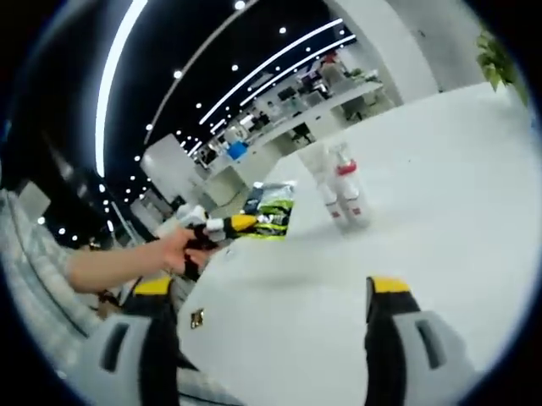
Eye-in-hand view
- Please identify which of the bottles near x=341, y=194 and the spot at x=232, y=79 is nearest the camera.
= bottles near x=341, y=194
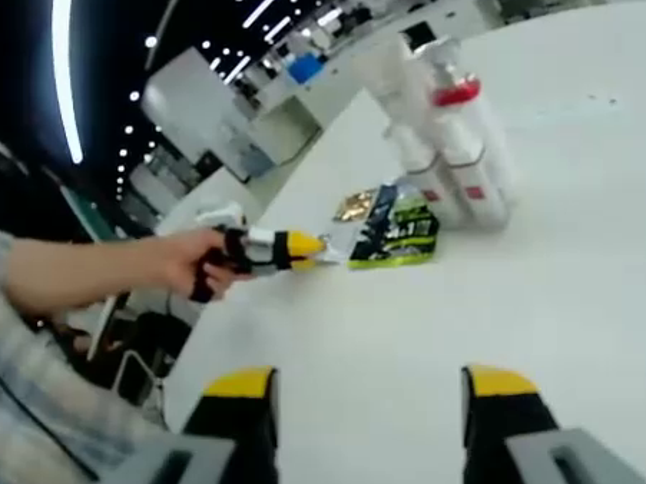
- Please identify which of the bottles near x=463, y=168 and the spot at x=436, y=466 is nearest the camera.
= spot at x=436, y=466
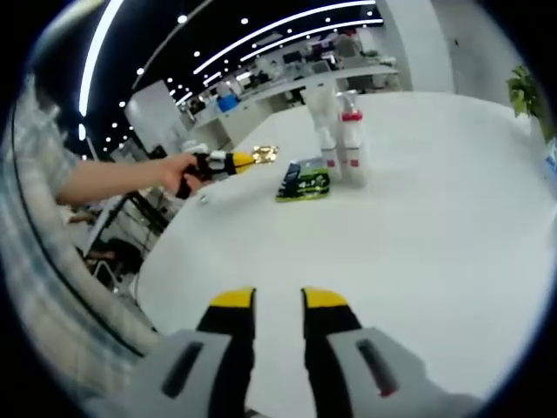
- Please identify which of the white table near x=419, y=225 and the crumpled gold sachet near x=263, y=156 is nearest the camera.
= white table
